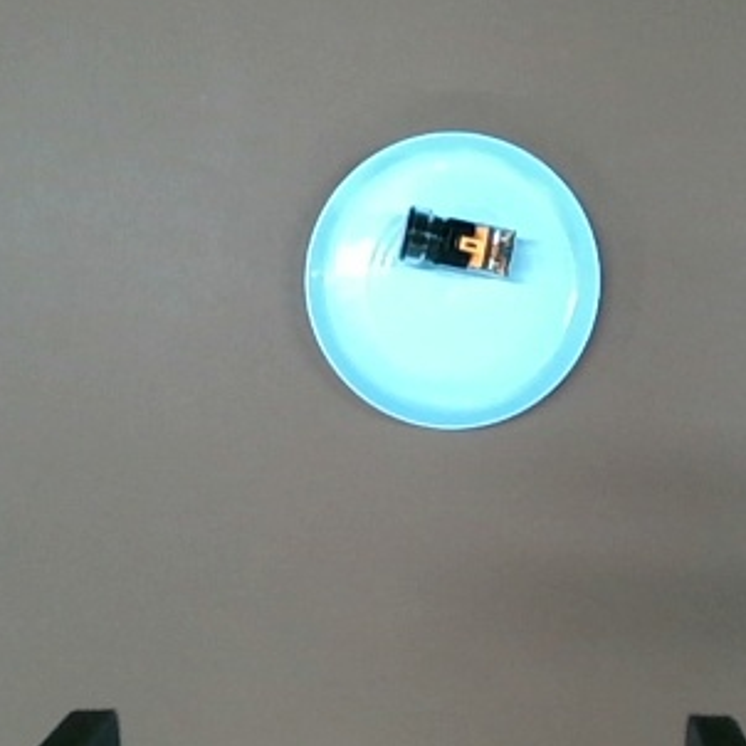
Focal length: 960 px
**Question:** Measured side to side, is the light blue plate larger than 9 centimeters? Reply YES or NO.
**Answer:** YES

